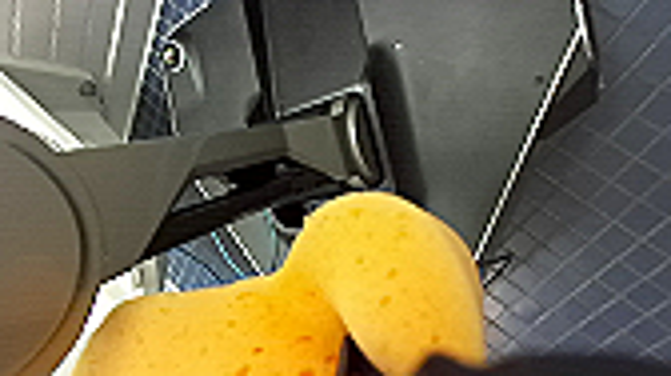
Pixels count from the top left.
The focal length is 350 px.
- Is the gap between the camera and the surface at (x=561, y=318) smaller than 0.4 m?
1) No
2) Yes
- 1
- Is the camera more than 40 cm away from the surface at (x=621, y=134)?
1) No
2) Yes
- 2
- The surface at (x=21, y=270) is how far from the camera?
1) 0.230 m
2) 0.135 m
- 2
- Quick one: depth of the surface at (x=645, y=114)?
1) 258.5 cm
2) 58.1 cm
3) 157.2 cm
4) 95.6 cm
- 2
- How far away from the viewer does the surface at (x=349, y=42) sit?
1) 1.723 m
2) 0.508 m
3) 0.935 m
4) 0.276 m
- 2
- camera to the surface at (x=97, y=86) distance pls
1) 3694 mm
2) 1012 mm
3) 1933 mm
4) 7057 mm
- 2
